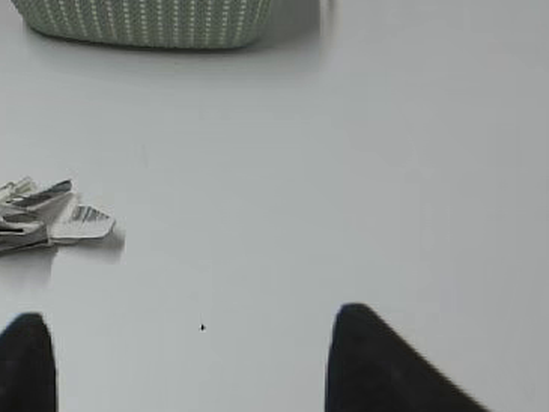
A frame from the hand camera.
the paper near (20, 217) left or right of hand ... Left
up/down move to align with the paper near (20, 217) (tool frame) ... Down: 10 centimeters
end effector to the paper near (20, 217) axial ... 27 centimeters
